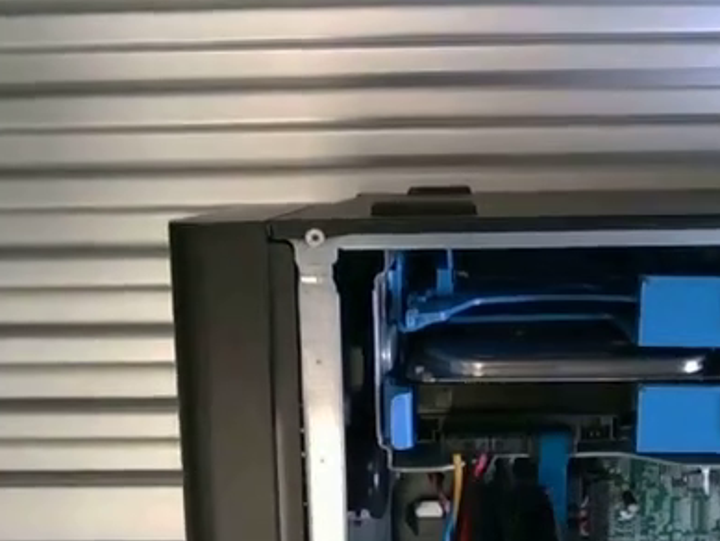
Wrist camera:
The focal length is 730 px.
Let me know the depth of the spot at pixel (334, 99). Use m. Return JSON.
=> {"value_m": 0.364}
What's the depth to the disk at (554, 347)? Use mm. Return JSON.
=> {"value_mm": 221}
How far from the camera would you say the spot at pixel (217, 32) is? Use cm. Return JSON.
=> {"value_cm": 36.6}
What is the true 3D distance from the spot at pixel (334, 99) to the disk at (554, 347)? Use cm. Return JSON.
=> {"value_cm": 19.4}
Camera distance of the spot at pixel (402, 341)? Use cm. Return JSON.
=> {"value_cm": 23.6}
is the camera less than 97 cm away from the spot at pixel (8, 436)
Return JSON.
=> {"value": true}
